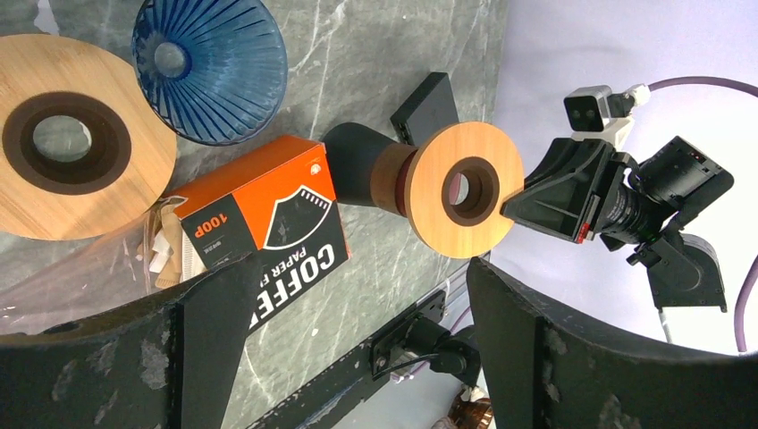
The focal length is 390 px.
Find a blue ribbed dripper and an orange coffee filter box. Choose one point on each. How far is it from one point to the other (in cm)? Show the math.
Blue ribbed dripper: at (209, 53), depth ≈ 27.1 cm
Orange coffee filter box: at (259, 206), depth ≈ 30.3 cm
Gap across the image ≈ 11.0 cm
Depth gap = 30.3 − 27.1 = 3.2 cm
Distance = √(gap across the image² + depth gap²) = √(11.0² + 3.2²) = 11.5 cm
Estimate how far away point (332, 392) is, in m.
0.551
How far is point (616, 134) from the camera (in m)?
0.379
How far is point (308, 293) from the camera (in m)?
0.457
